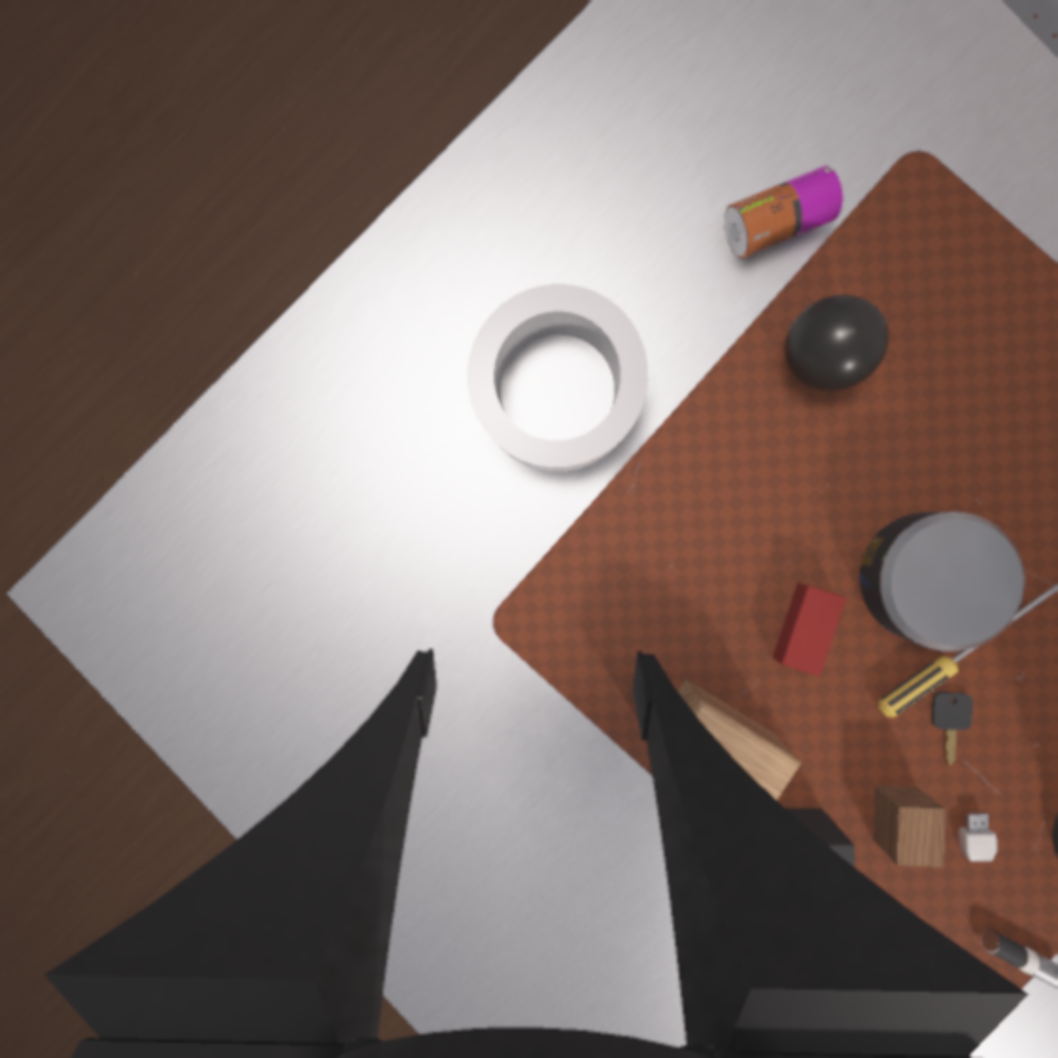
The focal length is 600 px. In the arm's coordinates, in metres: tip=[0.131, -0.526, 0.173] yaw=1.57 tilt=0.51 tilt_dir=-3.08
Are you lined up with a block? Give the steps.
Block: at (809, 630)
Spot straight below the gripper: (550, 561)
Offset right in the image ≈ 0.166 m
Offset up in the image ≈ -0.041 m
Image right, in the arm's axes = (cos(yaw), sin(yaw)) = (cos(1.57), sin(1.57)) = (0.001, 1.000)
Image up, in the arm's axes = (-sin(yaw), cos(yaw)) = (-1.000, 0.001)
Move = offset right × image right + offset up × image up = 0.166 × (0.001, 1.000) + (-0.041) × (-1.000, 0.001) = (0.041, 0.166) m
Goal = tip + move = (0.131, -0.526) + (0.041, 0.166) = (0.172, -0.360) m
Distance to move = √(0.041² + 0.166²) = 0.171 m
Lined up (within 0.02 m)? 0.171 ≥ 0.02, so no
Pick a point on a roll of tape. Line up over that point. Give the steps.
Roll of tape: at (567, 320)
Spot straight below the gripper: (550, 561)
Offset right in the image ≈ 0.010 m
Offset up in the image ≈ 0.152 m
Image right, in the arm's axes = (cos(yaw), sin(yaw)) = (cos(1.57), sin(1.57)) = (0.001, 1.000)
Image up, in the arm's axes = (-sin(yaw), cos(yaw)) = (-1.000, 0.001)
Move = offset right × image right + offset up × image up = 0.010 × (0.001, 1.000) + 0.152 × (-1.000, 0.001) = (-0.152, 0.010) m
Goal = tip + move = (0.131, -0.526) + (-0.152, 0.010) = (-0.021, -0.516) m
Distance to move = √((-0.152)² + 0.010²) = 0.152 m
Lined up before moving (within 0.02 m)? 0.152 ≥ 0.02, so no
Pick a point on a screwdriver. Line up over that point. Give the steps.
Screwdriver: at (934, 675)
Spot straight below the gripper: (550, 561)
Offset right in the image ≈ 0.248 m
Offset up in the image ≈ -0.070 m
Image right, in the arm's axes = (cos(yaw), sin(yaw)) = (cos(1.57), sin(1.57)) = (0.001, 1.000)
Image up, in the arm's axes = (-sin(yaw), cos(yaw)) = (-1.000, 0.001)
Move = offset right × image right + offset up × image up = 0.248 × (0.001, 1.000) + (-0.070) × (-1.000, 0.001) = (0.070, 0.248) m
Goal = tip + move = (0.131, -0.526) + (0.070, 0.248) = (0.201, -0.278) m
Distance to move = √(0.070² + 0.248²) = 0.258 m
Lined up before moving (within 0.02 m)? 0.258 ≥ 0.02, so no
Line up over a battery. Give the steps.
Battery: at (783, 212)
Spot straight below the gripper: (550, 561)
Offset right in the image ≈ 0.139 m
Offset up in the image ≈ 0.215 m
Image right, in the arm's axes = (cos(yaw), sin(yaw)) = (cos(1.57), sin(1.57)) = (0.001, 1.000)
Image up, in the arm's axes = (-sin(yaw), cos(yaw)) = (-1.000, 0.001)
Move = offset right × image right + offset up × image up = 0.139 × (0.001, 1.000) + 0.215 × (-1.000, 0.001) = (-0.215, 0.139) m
Goal = tip + move = (0.131, -0.526) + (-0.215, 0.139) = (-0.084, -0.387) m
Distance to move = √((-0.215)² + 0.139²) = 0.256 m
Lined up before moving (within 0.02 m)? 0.256 ≥ 0.02, so no
